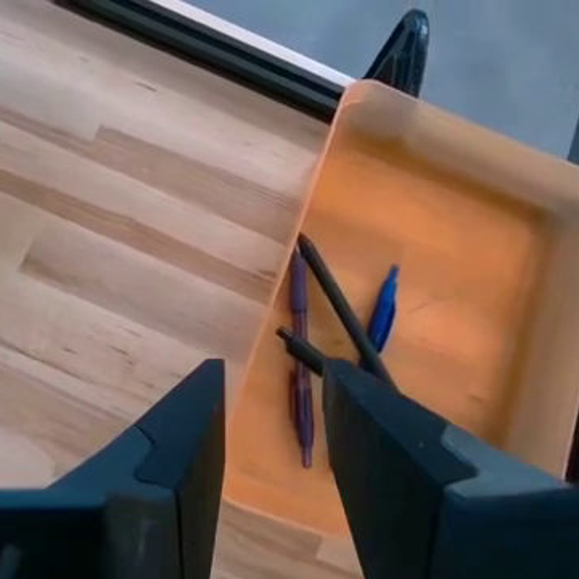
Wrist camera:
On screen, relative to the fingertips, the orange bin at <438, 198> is higher.
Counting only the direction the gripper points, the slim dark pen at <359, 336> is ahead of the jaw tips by 20.8 centimetres.
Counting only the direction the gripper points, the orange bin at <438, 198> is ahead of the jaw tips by 28.2 centimetres.
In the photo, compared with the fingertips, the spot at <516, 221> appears higher.
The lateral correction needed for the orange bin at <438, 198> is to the right.
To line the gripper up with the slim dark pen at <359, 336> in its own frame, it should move 7.0 centimetres to the right and 8.9 centimetres down.
